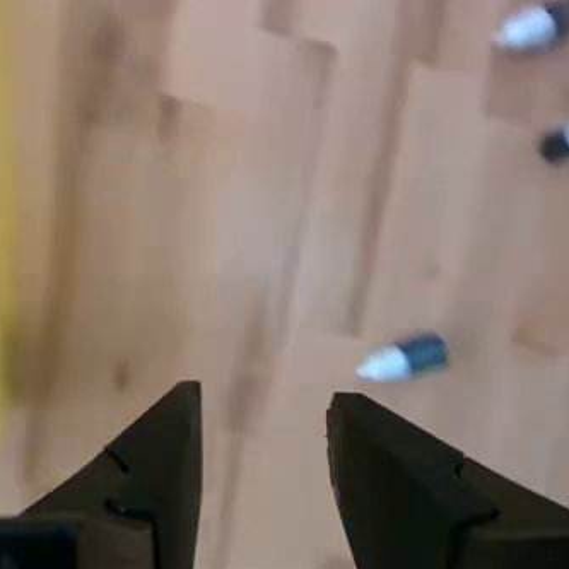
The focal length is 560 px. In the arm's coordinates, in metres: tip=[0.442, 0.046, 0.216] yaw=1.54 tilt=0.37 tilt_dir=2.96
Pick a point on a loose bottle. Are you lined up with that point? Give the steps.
Loose bottle: pixel (405, 357)
Spot straight below the gripper: (220, 355)
Offset right in the picture ≈ 0.099 m
Offset up in the picture ≈ -0.002 m
Picture right, in the arm's axes = (cos(yaw), sin(yaw)) = (cos(1.54), sin(1.54)) = (0.031, 1.000)
Picture up, in the arm's axes = (-sin(yaw), cos(yaw)) = (-1.000, 0.031)
Move = offset right × picture right + offset up × picture up = 0.099 × (0.031, 1.000) + (-0.002) × (-1.000, 0.031) = (0.005, 0.099) m
Target = tip + move = (0.442, 0.046) + (0.005, 0.099) = (0.447, 0.145) m
Length of the move = √(0.005² + 0.099²) = 0.099 m
Lined up (within 0.02 m)? 0.099 ≥ 0.02, so no
